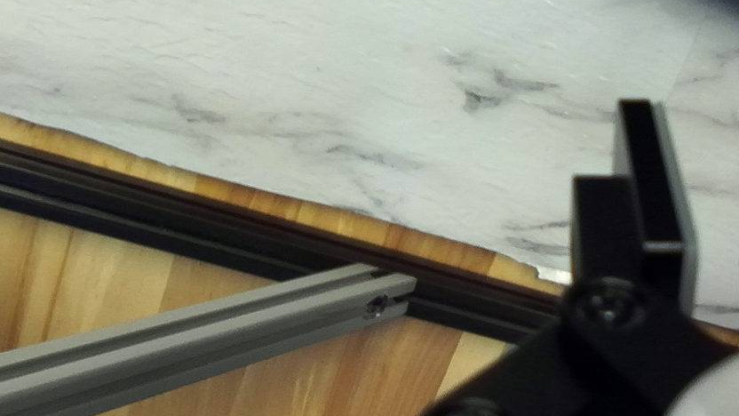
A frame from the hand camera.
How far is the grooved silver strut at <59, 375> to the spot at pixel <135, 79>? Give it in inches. 5.2 in.
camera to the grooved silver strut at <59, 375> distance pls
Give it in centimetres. 30.8 cm.
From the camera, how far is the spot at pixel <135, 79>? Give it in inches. 15.5 in.
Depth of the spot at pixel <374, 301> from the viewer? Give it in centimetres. 40.8 cm.
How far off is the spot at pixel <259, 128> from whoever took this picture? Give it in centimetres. 40.1 cm.
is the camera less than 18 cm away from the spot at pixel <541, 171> No.
